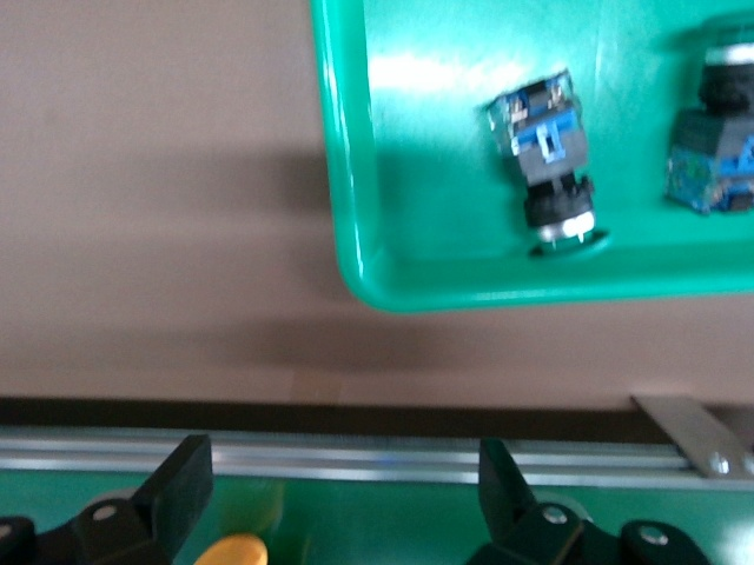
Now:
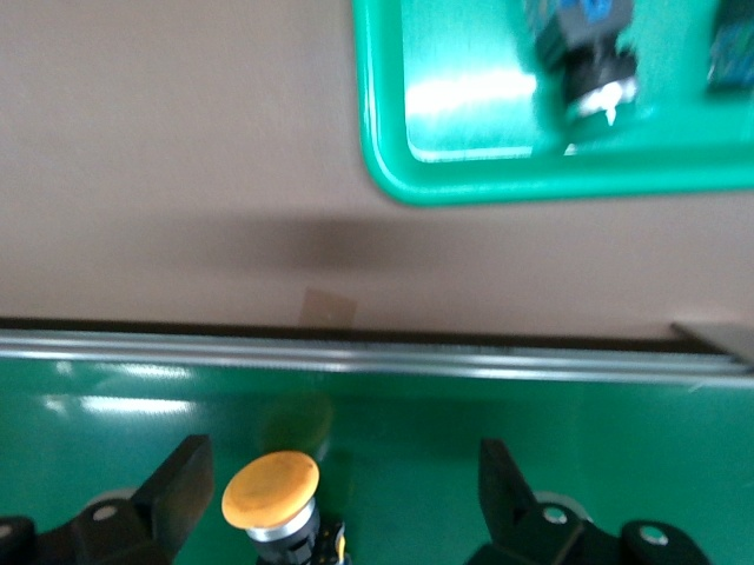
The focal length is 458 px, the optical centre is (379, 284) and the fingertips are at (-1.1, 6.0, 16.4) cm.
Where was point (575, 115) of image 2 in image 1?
[537, 239]
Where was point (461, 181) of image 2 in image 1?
[435, 291]
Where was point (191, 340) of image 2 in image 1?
[166, 437]
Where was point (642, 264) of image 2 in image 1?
[604, 348]
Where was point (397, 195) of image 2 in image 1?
[375, 304]
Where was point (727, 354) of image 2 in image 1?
[671, 444]
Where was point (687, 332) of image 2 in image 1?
[642, 407]
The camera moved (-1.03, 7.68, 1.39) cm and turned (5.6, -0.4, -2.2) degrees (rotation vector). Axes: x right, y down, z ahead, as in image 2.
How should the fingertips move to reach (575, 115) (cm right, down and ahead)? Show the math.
Same point in image 1: (537, 239)
Lens distortion: small
Corrected for the turn = (537, 239) rotated by (-5.6, 0.4, 2.2) degrees = (541, 290)
Parallax in y = 290 - 115 = 175 px
Pixels from centre = 290 - 284 = 6 px
Depth = (focal length * move down - pixels from centre * move ahead) / parallax = (458 * 7.68 - 6 * 1.39) / 175 = (3517.44 - 8.34) / 175 = 3509.1 / 175 = 20.1 cm
Right of the camera = (x - centre x) * depth / focal length = (575 - 379) * 20.1 / 458 = 8.6 cm
Down from the camera = (y - centre y) * depth / focal length = (115 - 284) * 20.1 / 458 = -7.4 cm
Offset = (right, down, depth) - fingertips = (8.6, -7.4, 20.1) - (-1.1, 6.0, 16.4) = (9.7, -13.4, 3.7) cm
Between the fingers? no
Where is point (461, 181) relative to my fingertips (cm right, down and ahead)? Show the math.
Same point in image 1: (435, 291)
Lens distortion: small
Corrected for the turn = (435, 291) rotated by (-5.6, 0.4, 2.2) degrees = (437, 338)
Parallax in y = 338 - 181 = 157 px
Pixels from centre = 338 - 284 = 54 px
Depth = (focal length * move down - pixels from centre * move ahead) / parallax = (458 * 7.68 - 54 * 1.39) / 157 = (3517.44 - 75.06) / 157 = 3442.38 / 157 = 21.9 cm
Right of the camera = (x - centre x) * depth / focal length = (461 - 379) * 21.9 / 458 = 3.9 cm
Down from the camera = (y - centre y) * depth / focal length = (181 - 284) * 21.9 / 458 = -4.9 cm
Offset = (right, down, depth) - fingertips = (3.9, -4.9, 21.9) - (-1.1, 6.0, 16.4) = (5.0, -10.9, 5.5) cm
Between the fingers? no
